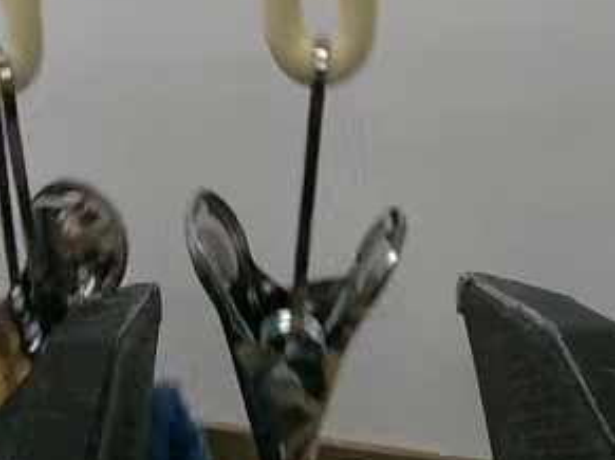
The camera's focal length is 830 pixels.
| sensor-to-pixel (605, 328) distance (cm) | 8.4 |
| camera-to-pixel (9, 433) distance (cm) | 7.0 |
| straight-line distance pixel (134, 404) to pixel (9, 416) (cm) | 1.5 |
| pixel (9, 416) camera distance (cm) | 7.3 |
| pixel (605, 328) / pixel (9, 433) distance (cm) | 5.8 |
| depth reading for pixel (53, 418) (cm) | 7.2 |
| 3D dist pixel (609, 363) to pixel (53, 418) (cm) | 5.1 |
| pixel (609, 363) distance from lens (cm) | 7.9 |
